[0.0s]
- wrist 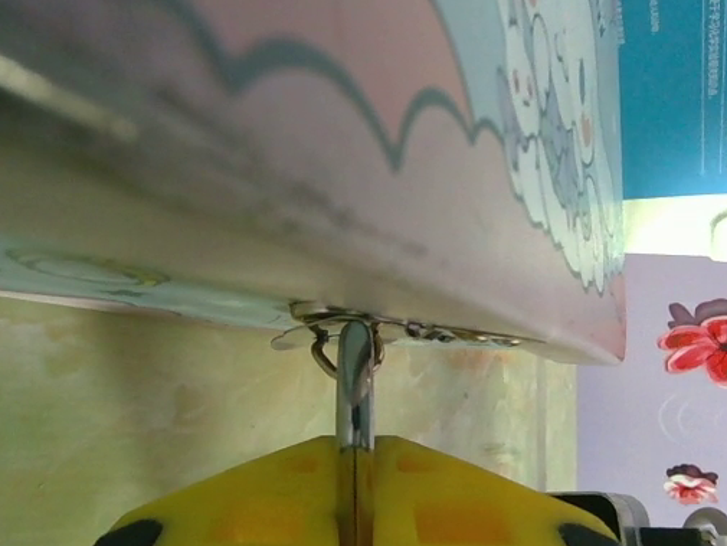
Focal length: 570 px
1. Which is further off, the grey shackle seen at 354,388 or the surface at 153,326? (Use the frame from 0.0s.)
surface at 153,326
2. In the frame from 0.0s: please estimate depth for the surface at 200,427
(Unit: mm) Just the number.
117
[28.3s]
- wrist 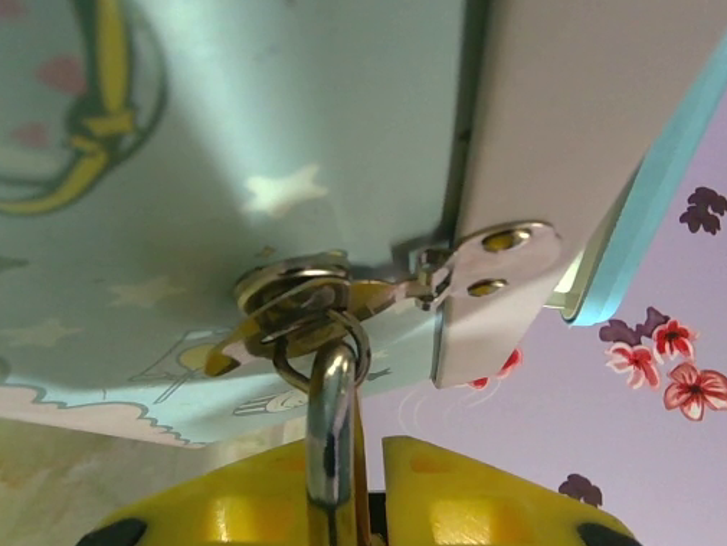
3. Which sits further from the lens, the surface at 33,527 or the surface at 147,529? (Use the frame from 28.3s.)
surface at 33,527
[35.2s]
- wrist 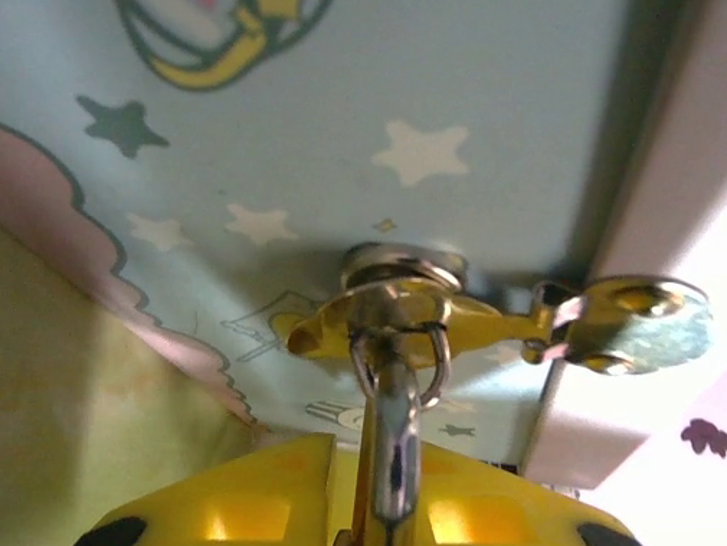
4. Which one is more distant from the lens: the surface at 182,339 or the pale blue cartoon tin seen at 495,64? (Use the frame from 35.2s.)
surface at 182,339
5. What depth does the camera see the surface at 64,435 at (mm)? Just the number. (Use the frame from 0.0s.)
90
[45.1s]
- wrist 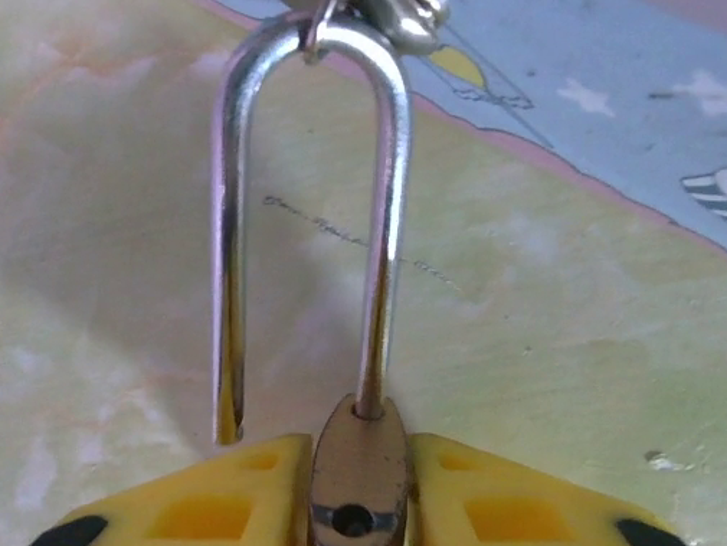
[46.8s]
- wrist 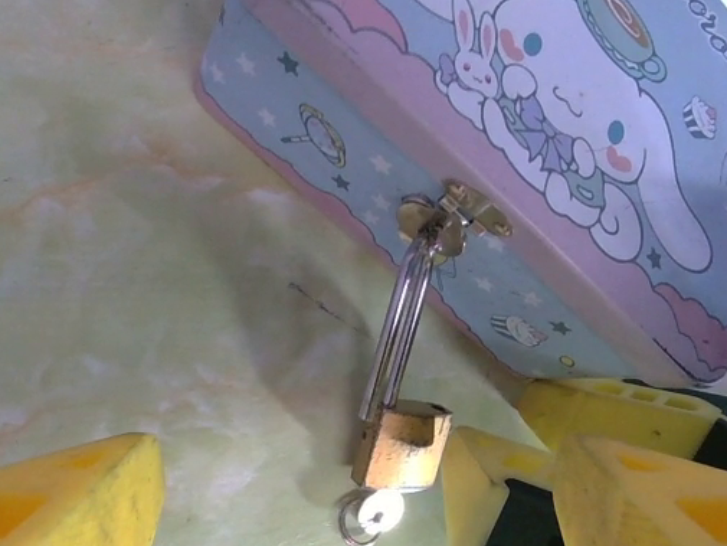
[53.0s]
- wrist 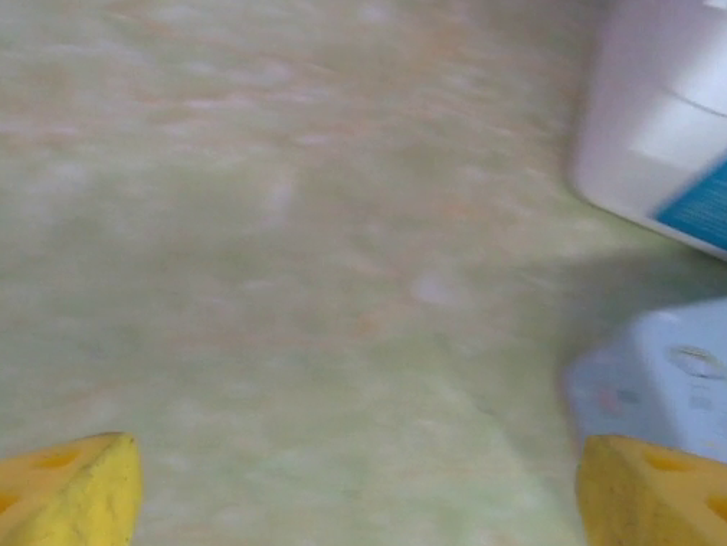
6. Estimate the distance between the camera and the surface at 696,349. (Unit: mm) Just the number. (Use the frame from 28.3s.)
604
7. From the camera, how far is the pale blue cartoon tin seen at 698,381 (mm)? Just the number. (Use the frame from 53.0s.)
231
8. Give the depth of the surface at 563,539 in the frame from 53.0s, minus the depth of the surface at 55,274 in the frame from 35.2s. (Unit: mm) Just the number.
200
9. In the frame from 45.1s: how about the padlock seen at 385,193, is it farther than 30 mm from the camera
Yes
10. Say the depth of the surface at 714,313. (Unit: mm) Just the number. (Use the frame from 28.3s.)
611
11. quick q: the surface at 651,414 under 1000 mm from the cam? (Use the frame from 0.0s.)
Yes
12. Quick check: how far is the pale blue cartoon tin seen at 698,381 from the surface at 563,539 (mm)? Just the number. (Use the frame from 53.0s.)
97
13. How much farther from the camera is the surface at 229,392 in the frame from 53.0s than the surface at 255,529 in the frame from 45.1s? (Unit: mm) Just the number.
206
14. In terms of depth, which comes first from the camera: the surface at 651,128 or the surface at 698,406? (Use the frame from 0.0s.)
surface at 651,128
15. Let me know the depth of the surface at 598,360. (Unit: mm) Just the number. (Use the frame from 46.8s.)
174
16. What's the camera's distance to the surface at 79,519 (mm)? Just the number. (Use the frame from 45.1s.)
63
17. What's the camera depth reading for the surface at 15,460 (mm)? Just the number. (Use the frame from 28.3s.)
141
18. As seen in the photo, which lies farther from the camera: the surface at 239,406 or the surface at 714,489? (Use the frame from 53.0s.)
surface at 239,406
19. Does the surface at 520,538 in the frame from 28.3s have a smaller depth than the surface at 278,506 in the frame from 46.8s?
Yes
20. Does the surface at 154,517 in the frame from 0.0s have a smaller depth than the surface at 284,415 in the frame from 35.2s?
Yes
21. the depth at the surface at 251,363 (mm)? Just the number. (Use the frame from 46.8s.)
177
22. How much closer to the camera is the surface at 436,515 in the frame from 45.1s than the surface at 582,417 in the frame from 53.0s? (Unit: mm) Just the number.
220
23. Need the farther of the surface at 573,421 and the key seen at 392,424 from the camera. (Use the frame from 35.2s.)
surface at 573,421
